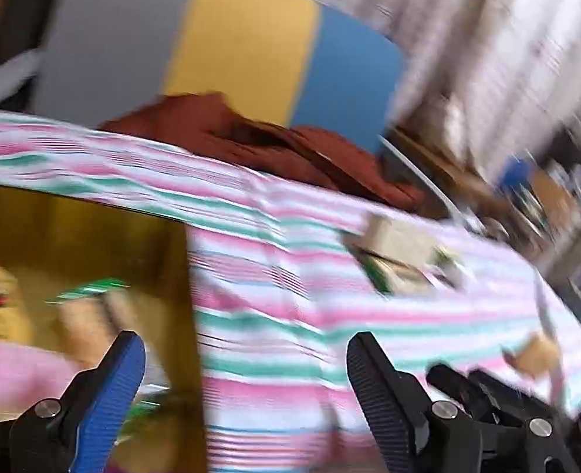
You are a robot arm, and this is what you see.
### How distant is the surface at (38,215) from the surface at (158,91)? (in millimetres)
760

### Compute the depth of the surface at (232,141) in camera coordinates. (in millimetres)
640

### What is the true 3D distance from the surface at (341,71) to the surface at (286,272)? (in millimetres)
910

